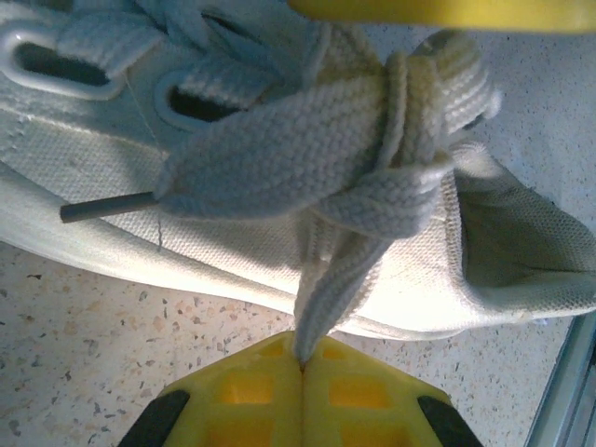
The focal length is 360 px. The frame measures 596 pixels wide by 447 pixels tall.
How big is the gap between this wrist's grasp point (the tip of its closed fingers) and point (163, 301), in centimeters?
6.1

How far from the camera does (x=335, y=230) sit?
0.078 m

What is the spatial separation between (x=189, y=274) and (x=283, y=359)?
36 mm

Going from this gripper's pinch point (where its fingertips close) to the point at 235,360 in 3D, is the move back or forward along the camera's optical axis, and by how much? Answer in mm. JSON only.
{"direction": "back", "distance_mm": 18}

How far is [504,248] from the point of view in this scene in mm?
144

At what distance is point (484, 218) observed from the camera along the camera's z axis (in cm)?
14.0

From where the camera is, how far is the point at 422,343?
201 millimetres

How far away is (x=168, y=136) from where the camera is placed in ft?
0.257

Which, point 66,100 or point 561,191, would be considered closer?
point 66,100

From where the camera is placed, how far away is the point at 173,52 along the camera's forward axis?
76 mm

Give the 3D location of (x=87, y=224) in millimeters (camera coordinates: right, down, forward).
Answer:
(-49, 0, 83)

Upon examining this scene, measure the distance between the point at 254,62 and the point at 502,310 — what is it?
102 millimetres

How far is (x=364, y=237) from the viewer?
0.225 feet

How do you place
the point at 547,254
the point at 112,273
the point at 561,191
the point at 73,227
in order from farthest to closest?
the point at 561,191
the point at 547,254
the point at 112,273
the point at 73,227

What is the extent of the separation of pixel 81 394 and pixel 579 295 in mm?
159

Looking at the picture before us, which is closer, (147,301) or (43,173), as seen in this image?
(43,173)

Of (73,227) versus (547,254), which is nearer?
(73,227)

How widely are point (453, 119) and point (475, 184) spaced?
0.218 feet

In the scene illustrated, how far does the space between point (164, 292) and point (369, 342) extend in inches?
4.06

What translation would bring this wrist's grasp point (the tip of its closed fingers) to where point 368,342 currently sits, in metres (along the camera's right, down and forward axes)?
(0.034, 0.025, 0.086)

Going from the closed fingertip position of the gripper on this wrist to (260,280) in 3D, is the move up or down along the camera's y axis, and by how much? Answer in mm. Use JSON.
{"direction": "up", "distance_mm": 18}

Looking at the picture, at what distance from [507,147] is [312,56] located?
0.262 meters

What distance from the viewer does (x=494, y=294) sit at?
11.3 centimetres

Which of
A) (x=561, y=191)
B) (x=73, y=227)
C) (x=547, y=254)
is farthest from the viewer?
(x=561, y=191)

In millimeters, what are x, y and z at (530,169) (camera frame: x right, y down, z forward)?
(187, -43, 288)

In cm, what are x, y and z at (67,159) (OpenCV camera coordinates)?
(-5.0, -1.4, 7.8)

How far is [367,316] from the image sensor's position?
12.0 cm
